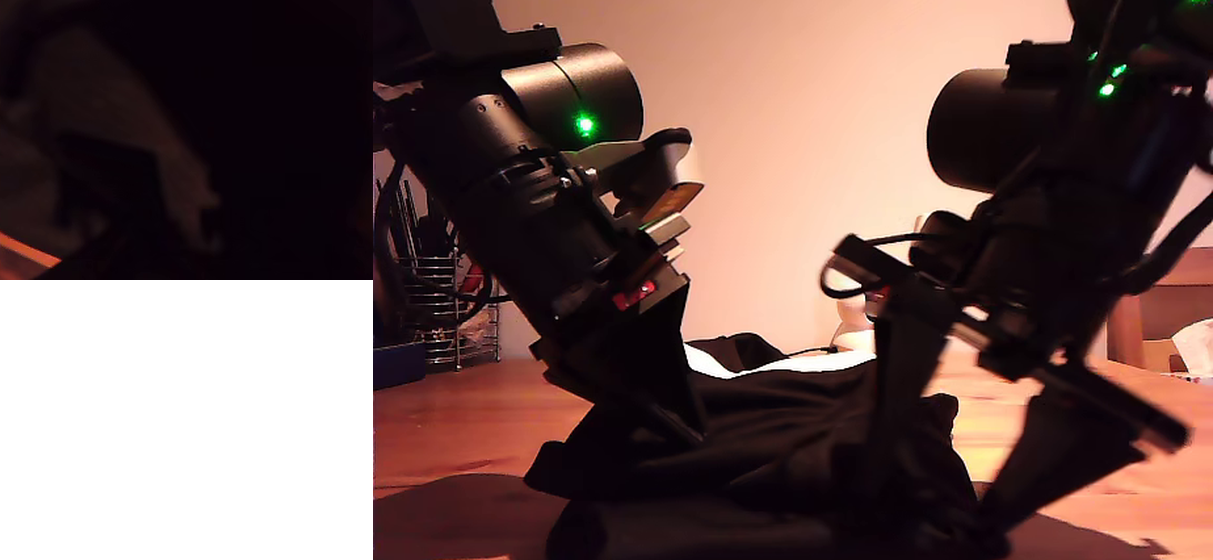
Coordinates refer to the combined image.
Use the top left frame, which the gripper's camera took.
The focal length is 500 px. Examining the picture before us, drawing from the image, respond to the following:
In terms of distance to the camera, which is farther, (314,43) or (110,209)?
(110,209)

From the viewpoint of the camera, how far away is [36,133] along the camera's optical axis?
0.19 m

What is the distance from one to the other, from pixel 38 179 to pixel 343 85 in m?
0.13

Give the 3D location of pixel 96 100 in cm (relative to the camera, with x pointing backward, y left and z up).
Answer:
(-16.7, 2.9, 1.3)

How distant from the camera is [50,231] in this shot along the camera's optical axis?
0.21 metres

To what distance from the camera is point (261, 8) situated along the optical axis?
0.12 m

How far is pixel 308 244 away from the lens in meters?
0.14

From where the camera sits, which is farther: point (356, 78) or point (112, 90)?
point (112, 90)

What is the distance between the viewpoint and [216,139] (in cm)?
14.5

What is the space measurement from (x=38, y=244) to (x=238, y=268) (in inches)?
3.87

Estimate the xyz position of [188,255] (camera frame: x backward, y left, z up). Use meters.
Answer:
(-0.165, -0.001, -0.037)

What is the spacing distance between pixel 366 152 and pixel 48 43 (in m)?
0.11

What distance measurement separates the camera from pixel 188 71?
0.14 metres

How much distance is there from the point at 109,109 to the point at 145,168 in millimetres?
22

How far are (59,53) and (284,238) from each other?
0.306 ft

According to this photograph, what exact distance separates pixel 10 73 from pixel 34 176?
0.137 ft

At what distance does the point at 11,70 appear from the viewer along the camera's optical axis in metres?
0.18

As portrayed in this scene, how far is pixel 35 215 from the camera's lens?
0.687 ft

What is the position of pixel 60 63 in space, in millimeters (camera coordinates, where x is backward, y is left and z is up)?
(-171, 42, 25)

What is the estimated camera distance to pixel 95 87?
0.542 ft

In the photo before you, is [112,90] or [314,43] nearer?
[314,43]
